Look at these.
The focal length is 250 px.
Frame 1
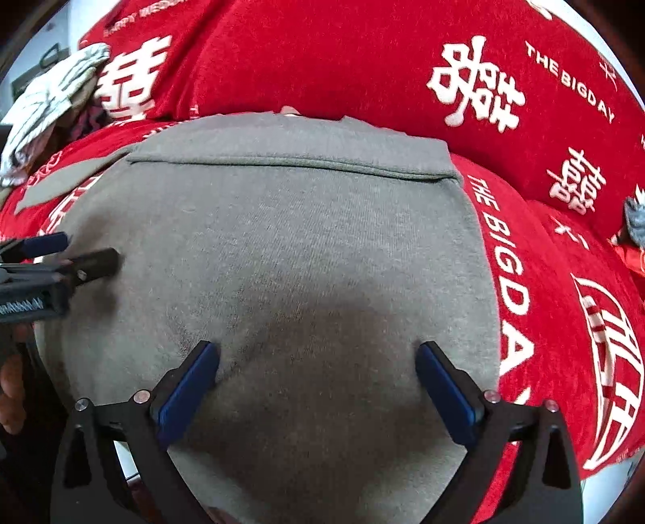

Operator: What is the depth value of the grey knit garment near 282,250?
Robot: 15 cm.
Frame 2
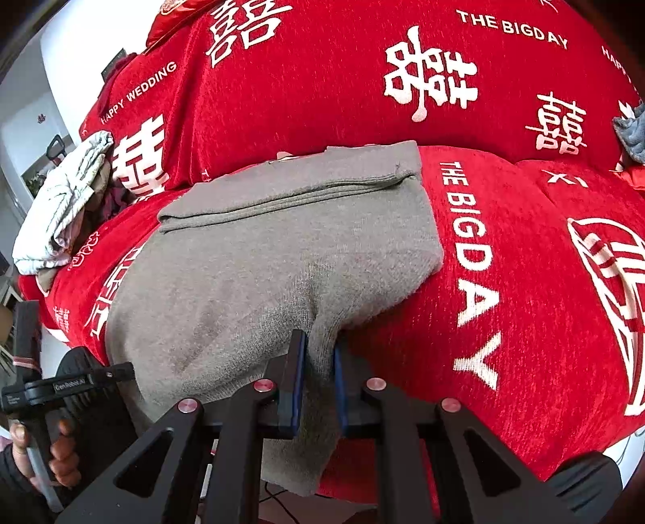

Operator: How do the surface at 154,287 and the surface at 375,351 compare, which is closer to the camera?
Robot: The surface at 375,351.
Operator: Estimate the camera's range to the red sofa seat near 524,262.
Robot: 15 cm.
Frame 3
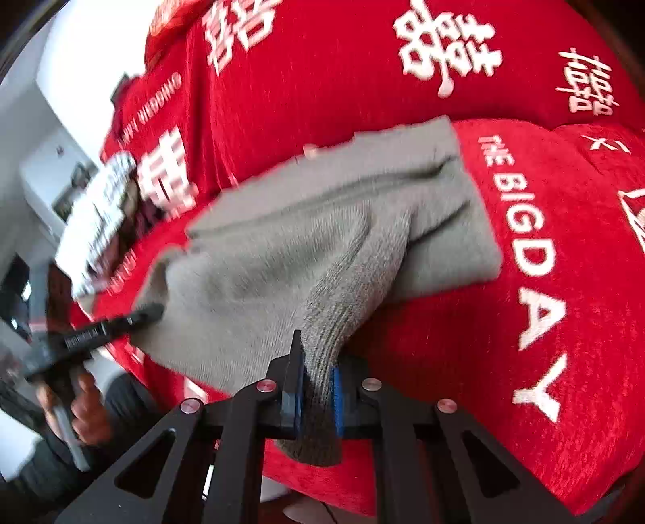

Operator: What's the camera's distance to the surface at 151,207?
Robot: 75 cm.
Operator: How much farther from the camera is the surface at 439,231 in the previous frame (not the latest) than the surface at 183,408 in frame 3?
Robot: 14 cm.
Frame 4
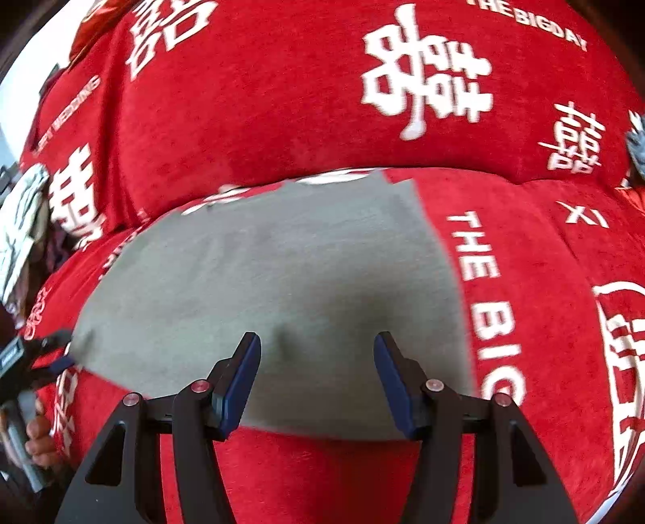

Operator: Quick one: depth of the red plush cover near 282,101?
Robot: 27 cm.
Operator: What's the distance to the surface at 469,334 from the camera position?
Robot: 15 cm.
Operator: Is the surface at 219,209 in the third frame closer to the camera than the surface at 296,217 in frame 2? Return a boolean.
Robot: False
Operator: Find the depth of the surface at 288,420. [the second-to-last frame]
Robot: 7 cm.
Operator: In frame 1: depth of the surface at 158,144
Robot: 23 cm.
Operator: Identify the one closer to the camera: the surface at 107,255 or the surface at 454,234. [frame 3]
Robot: The surface at 454,234.
